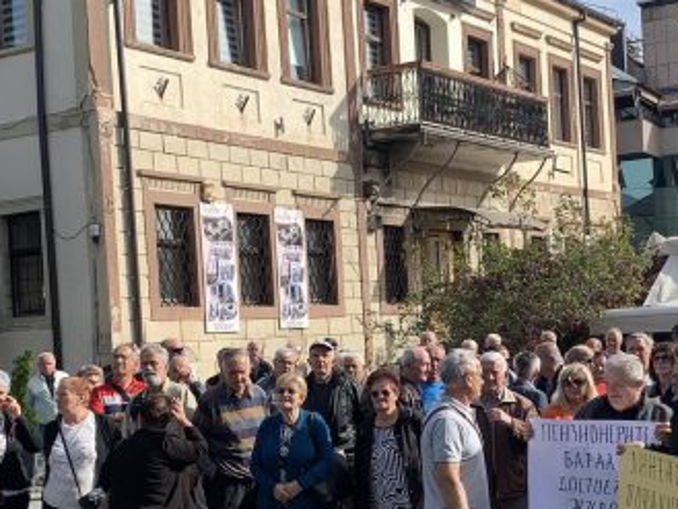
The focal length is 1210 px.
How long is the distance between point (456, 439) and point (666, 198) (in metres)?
38.5

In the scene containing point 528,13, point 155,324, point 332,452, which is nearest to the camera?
point 332,452

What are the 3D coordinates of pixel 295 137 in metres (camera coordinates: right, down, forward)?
(-0.76, -2.08, 22.07)

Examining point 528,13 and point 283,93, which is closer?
point 283,93

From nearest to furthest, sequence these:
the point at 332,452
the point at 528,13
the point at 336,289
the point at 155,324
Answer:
the point at 332,452 → the point at 155,324 → the point at 336,289 → the point at 528,13

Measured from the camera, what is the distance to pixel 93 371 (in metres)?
10.2

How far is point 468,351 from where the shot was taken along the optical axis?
22.4 ft

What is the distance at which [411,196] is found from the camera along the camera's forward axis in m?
24.7

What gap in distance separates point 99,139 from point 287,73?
480 centimetres

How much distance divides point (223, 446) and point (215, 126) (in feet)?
40.6

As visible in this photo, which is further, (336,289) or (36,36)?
(336,289)

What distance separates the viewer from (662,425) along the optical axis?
6334 millimetres

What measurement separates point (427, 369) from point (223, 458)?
217cm

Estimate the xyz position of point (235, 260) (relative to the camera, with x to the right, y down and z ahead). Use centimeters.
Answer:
(-171, 12, 2049)

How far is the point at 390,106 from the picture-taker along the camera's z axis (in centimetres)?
2392

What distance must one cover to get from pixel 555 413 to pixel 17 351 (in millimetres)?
12990

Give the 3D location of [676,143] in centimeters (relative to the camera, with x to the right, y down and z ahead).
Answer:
(1262, -414, 4516)

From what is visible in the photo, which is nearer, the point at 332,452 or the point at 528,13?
the point at 332,452

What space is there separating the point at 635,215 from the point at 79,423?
120ft

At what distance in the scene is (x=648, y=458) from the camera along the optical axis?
19.5 feet

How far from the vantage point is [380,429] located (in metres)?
8.20

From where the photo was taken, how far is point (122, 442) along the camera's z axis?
25.2ft

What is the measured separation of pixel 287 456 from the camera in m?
8.15
